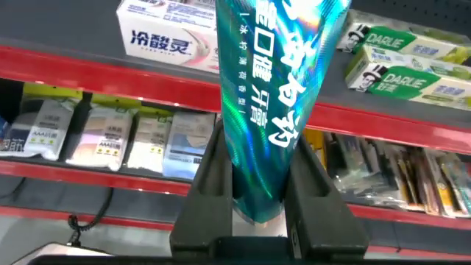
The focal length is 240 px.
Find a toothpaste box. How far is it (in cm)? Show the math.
Position in the image: (391, 73)
Edge pixels: (407, 99), (414, 56)
Apparent size = √((414 - 407)² + (99 - 56)²) = 44 px
Physical size ≈ 6.2 cm
Depth = focal length · physical size / apparent size = 240 · 6.2 / 44 = 33.8 cm
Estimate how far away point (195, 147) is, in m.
0.674
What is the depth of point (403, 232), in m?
1.143
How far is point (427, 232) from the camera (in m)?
1.164
